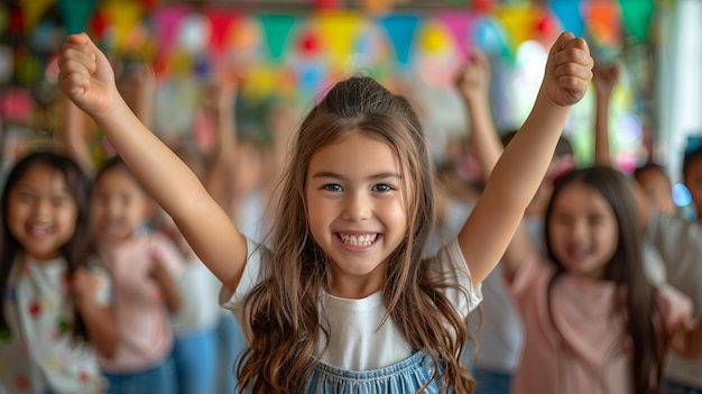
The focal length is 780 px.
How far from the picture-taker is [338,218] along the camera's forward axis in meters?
1.26

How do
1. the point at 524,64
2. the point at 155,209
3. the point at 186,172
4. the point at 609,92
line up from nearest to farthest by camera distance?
1. the point at 186,172
2. the point at 609,92
3. the point at 155,209
4. the point at 524,64

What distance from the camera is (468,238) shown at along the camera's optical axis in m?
1.35

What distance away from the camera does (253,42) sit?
9461 millimetres

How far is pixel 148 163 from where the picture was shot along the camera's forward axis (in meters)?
1.21

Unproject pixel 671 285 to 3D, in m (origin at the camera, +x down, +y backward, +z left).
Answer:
(0.26, -2.27, -0.93)

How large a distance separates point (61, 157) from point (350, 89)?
3.49 feet

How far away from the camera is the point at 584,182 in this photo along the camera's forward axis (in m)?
1.88

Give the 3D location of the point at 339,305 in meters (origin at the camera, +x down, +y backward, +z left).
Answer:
(0.19, -1.35, 0.02)

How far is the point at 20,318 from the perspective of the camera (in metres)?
2.05

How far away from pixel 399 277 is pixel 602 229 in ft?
2.39

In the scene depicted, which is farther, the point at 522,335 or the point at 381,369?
the point at 522,335

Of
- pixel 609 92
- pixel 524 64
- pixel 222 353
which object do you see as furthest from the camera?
pixel 524 64

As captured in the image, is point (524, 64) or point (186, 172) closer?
point (186, 172)

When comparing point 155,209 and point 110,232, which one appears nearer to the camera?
point 110,232

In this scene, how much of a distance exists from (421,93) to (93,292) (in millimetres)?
7559

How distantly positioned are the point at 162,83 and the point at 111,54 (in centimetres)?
341

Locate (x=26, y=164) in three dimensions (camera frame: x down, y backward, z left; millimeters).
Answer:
(-86, -2059, 854)

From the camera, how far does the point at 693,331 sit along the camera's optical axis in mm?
1898

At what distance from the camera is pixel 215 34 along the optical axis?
5562mm

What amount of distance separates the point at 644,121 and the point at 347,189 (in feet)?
15.4

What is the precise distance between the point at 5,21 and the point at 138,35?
5.53 ft

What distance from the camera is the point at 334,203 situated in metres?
1.27
